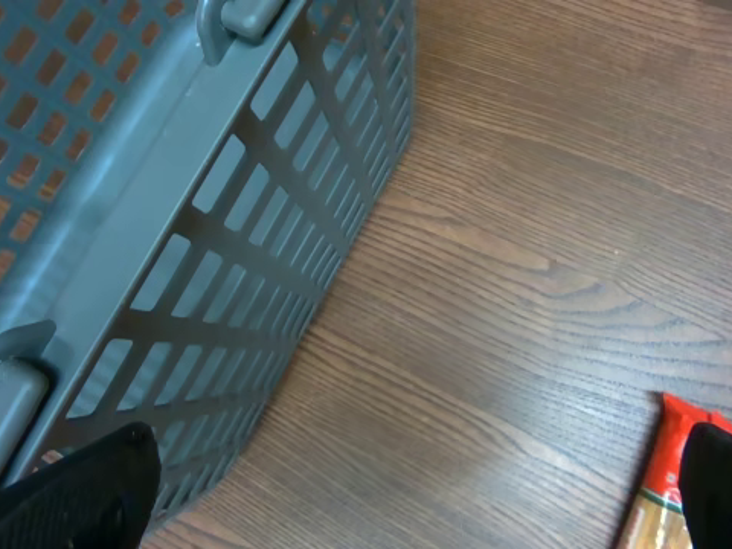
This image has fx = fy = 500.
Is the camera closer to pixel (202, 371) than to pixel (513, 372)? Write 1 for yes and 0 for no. 1
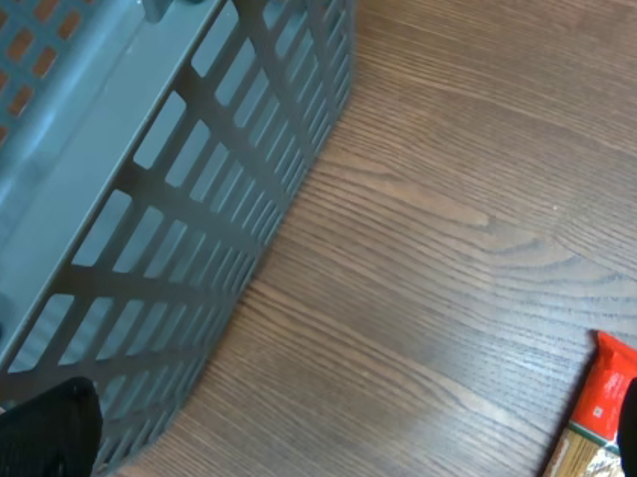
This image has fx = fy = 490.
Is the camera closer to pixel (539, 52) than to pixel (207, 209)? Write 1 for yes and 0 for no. 0
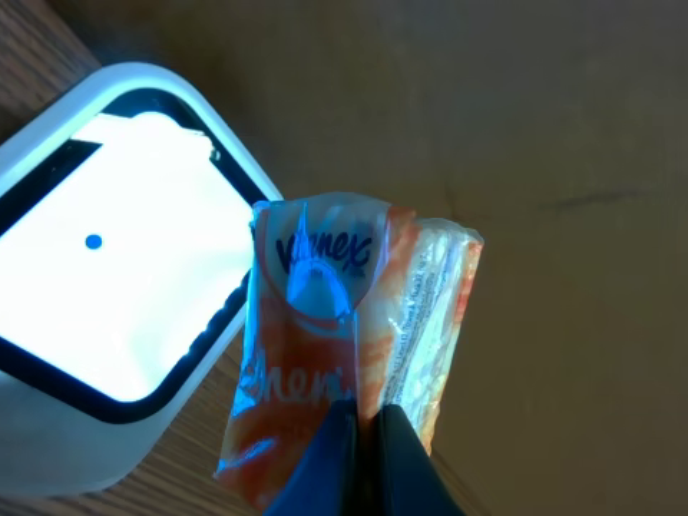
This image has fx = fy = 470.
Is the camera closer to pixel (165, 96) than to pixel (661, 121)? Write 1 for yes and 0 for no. 1
